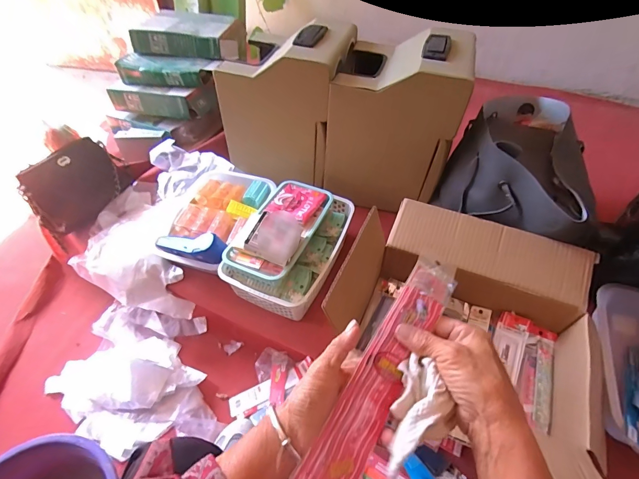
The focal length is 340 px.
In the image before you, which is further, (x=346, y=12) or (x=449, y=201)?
(x=346, y=12)

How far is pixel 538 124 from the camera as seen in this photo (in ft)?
2.574

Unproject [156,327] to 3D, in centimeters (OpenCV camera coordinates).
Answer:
(-42.2, 22.6, 88.7)

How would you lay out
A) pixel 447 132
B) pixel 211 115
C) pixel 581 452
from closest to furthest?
1. pixel 581 452
2. pixel 447 132
3. pixel 211 115

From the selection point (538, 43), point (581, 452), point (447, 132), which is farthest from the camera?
point (538, 43)

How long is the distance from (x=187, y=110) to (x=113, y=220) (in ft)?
1.390

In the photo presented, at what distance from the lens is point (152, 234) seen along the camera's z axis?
2.931ft

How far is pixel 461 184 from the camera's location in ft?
2.375

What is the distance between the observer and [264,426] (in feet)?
0.978

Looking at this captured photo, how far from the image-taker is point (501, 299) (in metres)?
0.654

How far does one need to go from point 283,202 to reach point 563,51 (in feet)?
4.296

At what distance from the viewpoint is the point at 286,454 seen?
290mm

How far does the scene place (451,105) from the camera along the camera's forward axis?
25.68 inches

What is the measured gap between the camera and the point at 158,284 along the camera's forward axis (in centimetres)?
80.2

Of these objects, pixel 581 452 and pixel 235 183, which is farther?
pixel 235 183

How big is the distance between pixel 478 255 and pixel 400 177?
0.930ft

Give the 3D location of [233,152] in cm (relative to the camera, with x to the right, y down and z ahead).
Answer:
(-23.3, -23.4, 92.5)

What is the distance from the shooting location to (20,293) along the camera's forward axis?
1059 mm

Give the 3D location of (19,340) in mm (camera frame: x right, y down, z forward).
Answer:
(-776, 261, 887)

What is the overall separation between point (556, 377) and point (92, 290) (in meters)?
1.125

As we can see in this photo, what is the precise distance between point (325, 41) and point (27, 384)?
3.446 ft

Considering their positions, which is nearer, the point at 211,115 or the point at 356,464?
the point at 356,464

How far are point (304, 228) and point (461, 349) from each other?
46.4 centimetres
